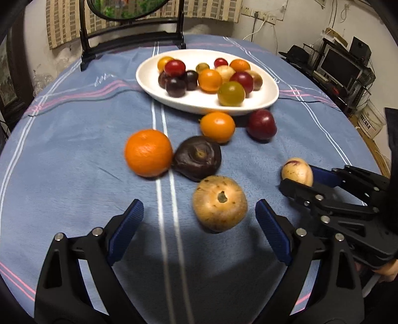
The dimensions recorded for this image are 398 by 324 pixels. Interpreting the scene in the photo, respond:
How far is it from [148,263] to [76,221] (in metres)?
0.085

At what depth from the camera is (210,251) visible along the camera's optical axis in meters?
0.110

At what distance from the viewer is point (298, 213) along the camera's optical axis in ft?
0.431

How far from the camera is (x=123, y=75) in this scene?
0.268m

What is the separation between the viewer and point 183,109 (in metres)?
0.183

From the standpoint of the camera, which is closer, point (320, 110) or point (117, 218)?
point (117, 218)

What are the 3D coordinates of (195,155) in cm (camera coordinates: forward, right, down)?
(14.1, -0.3, -0.3)

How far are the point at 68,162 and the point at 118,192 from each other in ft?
0.292

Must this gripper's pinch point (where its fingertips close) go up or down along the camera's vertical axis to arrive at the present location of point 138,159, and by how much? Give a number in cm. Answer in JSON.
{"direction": "up", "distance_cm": 3.3}

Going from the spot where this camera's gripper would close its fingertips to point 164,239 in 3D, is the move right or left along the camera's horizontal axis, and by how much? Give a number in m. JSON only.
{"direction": "left", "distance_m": 0.029}

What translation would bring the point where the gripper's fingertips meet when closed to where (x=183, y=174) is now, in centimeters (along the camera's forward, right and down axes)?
(1.9, -1.5, -1.8)

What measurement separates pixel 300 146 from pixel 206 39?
0.567m

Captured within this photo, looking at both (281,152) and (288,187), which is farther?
(281,152)

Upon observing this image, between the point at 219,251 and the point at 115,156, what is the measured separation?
0.144 metres

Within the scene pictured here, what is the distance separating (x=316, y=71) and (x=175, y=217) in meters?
1.405

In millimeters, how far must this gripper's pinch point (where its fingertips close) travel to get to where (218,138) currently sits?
70

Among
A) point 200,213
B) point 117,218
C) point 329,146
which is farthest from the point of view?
point 329,146

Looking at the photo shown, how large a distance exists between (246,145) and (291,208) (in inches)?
3.65

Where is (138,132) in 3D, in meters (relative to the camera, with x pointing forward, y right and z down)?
(0.132, -0.056, -0.023)

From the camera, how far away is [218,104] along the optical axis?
217mm

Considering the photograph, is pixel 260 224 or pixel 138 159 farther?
pixel 138 159

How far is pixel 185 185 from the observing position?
0.474 feet

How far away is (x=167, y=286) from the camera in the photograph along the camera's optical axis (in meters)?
0.087

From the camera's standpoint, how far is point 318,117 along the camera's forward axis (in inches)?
9.91

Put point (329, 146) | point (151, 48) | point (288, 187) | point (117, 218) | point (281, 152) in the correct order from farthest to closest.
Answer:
point (151, 48) → point (329, 146) → point (281, 152) → point (288, 187) → point (117, 218)

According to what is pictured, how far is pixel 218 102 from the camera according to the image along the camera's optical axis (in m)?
0.221

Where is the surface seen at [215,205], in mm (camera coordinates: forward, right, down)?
(109, 12, 35)
